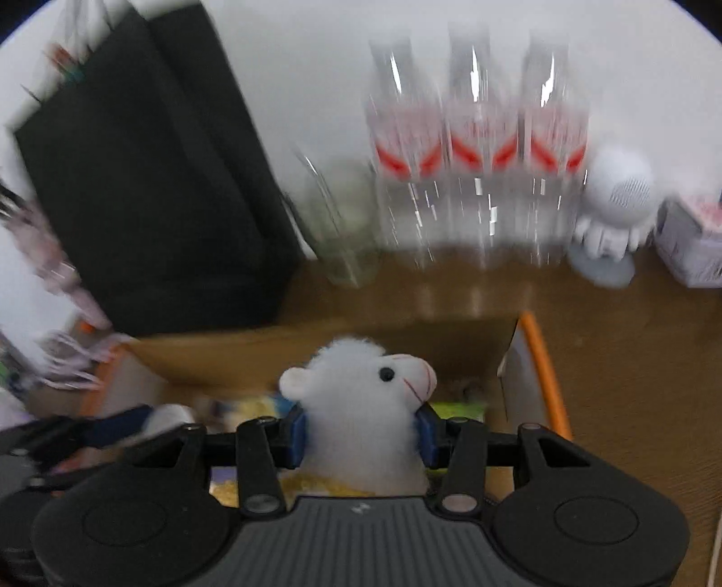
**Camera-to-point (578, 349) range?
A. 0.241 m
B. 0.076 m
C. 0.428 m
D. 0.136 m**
A.

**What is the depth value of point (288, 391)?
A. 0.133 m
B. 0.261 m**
A.

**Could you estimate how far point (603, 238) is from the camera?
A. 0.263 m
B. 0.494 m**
A.

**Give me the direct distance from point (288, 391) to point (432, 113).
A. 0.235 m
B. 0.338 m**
A.

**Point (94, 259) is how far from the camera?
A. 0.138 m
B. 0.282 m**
B.

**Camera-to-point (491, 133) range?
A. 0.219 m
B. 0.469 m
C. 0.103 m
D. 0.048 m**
A.

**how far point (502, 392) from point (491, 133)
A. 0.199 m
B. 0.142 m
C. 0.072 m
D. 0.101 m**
A.

